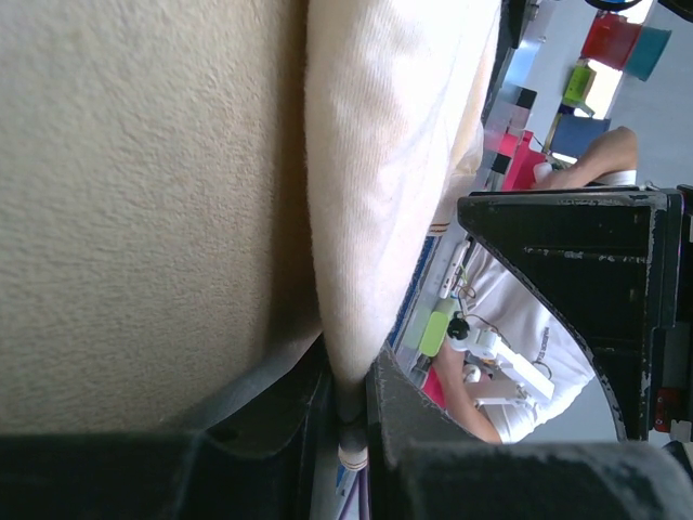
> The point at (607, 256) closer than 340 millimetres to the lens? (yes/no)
Yes.
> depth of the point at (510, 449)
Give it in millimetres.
32 millimetres.
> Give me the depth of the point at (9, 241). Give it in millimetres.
43 millimetres.
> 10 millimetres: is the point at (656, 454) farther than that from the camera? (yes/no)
Yes.
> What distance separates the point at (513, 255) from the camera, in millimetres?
200 millimetres.
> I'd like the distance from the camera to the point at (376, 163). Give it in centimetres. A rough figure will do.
9 centimetres.
